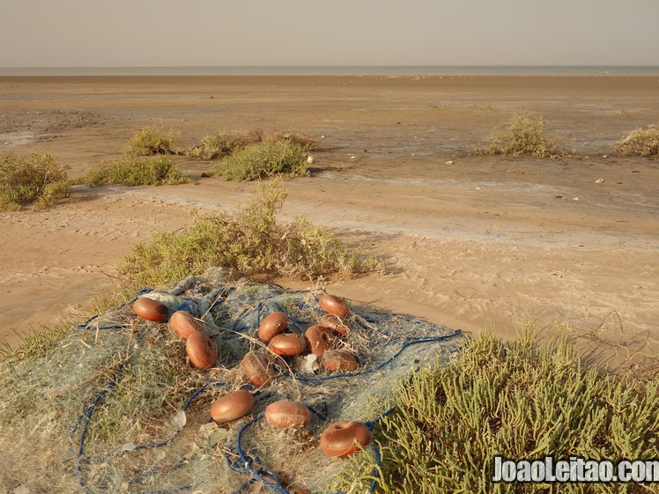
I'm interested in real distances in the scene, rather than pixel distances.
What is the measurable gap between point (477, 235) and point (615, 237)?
1.97m

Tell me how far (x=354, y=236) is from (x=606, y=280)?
3243mm

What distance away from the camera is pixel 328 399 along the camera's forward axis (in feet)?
11.3

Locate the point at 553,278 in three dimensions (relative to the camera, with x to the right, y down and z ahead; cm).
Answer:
(254, 36, 621)

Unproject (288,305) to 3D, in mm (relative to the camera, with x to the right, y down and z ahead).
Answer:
(-342, 490, 4452)

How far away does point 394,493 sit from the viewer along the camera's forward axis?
2.59 metres

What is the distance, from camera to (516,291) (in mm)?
5831

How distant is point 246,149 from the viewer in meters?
12.8

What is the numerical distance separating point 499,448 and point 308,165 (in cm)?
1108

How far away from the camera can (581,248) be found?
24.2ft

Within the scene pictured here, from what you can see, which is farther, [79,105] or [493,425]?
[79,105]

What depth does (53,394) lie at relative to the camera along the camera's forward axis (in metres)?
3.27

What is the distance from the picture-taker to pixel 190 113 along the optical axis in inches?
1158

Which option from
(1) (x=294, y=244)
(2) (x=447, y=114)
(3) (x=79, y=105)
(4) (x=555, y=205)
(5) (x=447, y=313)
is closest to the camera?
(5) (x=447, y=313)

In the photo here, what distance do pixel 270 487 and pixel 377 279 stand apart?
3.54 metres

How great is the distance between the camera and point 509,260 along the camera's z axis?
685 cm

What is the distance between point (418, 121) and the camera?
24.9m

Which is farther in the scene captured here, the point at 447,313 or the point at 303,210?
the point at 303,210

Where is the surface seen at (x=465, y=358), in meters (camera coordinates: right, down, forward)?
(0.90, 0.74, 3.59)

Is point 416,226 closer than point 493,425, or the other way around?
point 493,425

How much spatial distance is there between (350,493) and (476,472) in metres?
0.63

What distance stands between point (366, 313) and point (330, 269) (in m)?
1.56

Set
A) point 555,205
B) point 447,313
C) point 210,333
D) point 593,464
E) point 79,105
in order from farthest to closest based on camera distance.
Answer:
1. point 79,105
2. point 555,205
3. point 447,313
4. point 210,333
5. point 593,464
